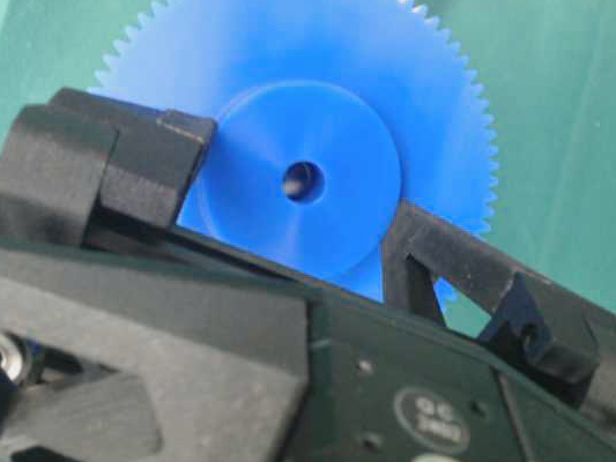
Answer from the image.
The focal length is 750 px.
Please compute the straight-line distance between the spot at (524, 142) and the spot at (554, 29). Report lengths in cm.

5.2 cm

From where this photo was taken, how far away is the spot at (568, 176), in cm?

About 33.7 cm.

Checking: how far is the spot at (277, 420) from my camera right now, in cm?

It's roughly 8.8 cm from the lens.

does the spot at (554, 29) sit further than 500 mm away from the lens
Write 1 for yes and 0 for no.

0

